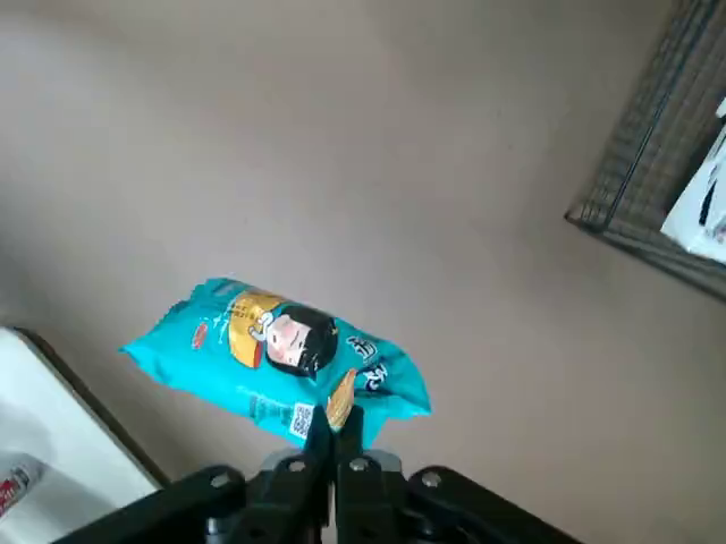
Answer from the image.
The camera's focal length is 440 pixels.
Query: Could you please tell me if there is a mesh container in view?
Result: Yes, there is a dark mesh container in view.
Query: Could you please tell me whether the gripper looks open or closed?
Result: The gripper looks mostly closed, with its two fingertips near each other.
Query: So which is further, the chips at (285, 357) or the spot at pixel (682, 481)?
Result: spot at pixel (682, 481)
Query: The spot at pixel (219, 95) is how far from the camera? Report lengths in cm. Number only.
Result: 37.1
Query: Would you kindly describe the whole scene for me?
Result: A shiny teal packet with a cartoon face on it is at the tips of a black gripper, above a plain beige surface. A dark mesh basket holding a white item is in the upper right. At the lower left, part of a white surface with a dark edge is visible, with a red and white object on it.
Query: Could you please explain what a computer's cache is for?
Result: A cache keeps frequently used data close at hand so the computer can get to it faster.
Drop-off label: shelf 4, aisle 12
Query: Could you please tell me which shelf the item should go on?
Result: Shelf 4
